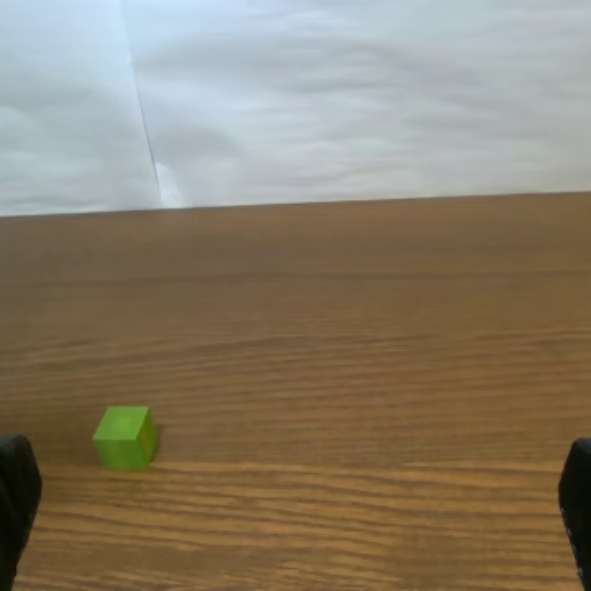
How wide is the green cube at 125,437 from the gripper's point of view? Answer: Just about 3.7 centimeters.
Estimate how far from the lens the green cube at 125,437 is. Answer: Around 30.7 centimeters.
